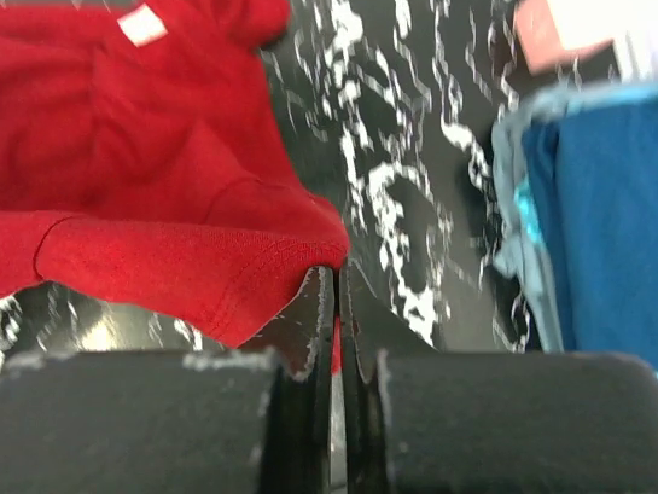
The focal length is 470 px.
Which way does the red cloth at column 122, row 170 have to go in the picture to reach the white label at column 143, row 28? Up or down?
Up.
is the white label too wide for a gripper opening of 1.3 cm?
Yes.
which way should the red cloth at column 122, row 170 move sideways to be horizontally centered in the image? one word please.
Right.
